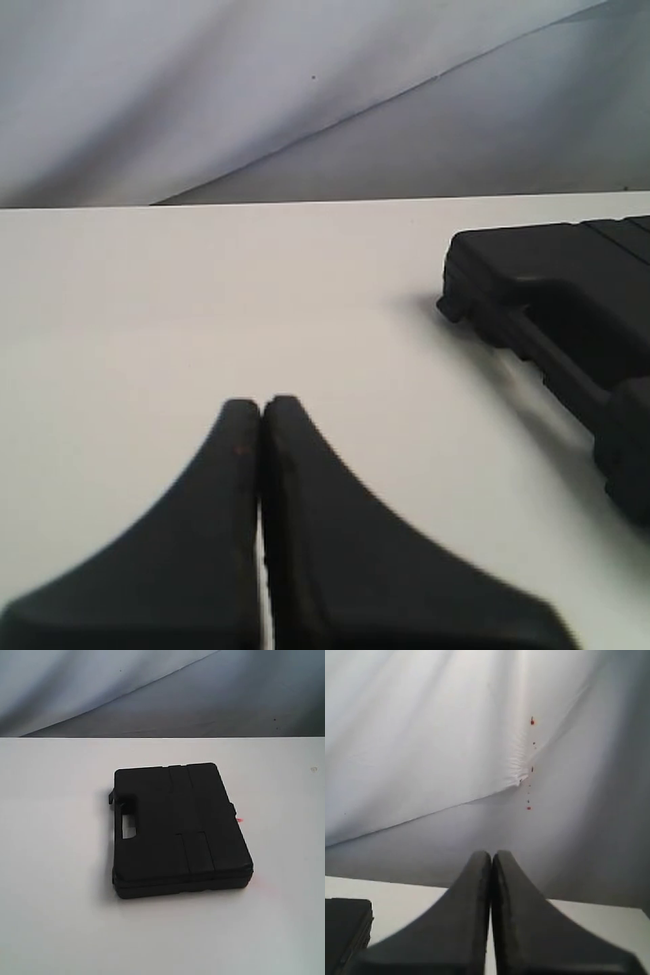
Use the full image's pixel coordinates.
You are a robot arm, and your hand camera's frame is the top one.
<question>Give the along-axis distance from the fingertip plane to the case at column 583, row 338.</question>
<answer>287 millimetres</answer>
<question>Which way is the case at column 583, row 338 from the gripper, left or right?</question>
<answer>right</answer>
